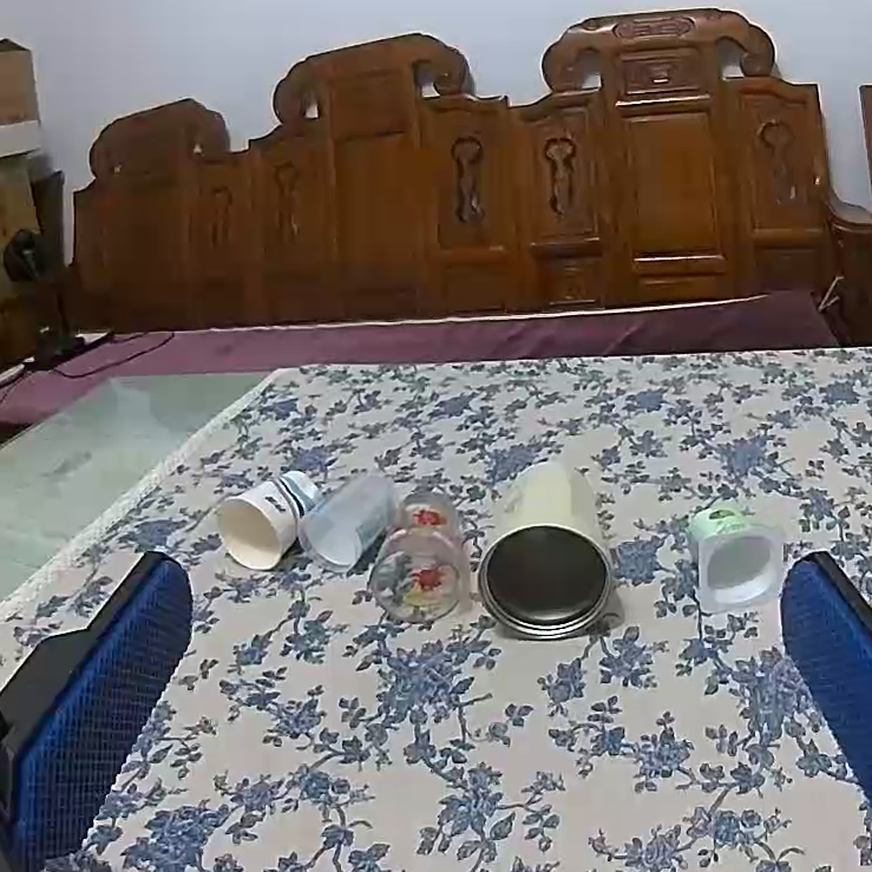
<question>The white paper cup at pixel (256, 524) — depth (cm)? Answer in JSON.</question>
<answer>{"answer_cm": 59.1}</answer>
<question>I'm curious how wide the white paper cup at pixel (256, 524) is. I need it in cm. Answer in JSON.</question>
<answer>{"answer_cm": 6.1}</answer>
